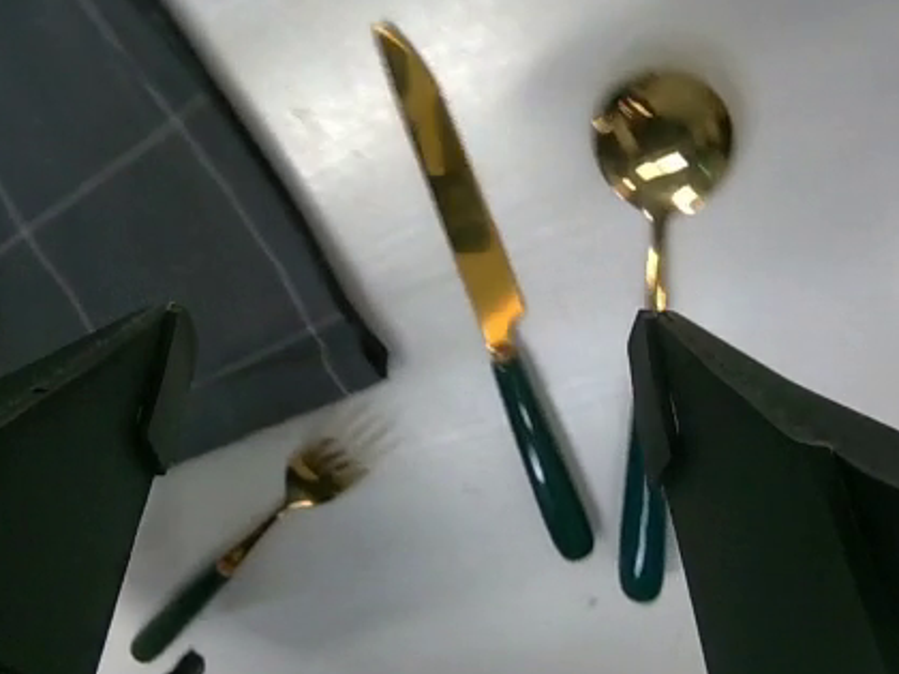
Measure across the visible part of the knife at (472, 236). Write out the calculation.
Real size: about 19.1 cm
Endpoints: (402, 34), (583, 557)
Size in pixels = sqrt((583 - 402)^2 + (557 - 34)^2) = 553 px
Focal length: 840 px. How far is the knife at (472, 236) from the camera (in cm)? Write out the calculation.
Distance from the camera = focal length * real size / size in pixels = 840 * 19.1 / 553 = 29.0 cm
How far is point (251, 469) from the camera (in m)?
0.339
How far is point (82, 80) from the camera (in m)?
0.298
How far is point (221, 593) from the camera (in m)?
0.367
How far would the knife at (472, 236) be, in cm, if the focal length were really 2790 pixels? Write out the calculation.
Distance from the camera = focal length * real size / size in pixels = 2790 * 19.1 / 553 = 96.4 cm
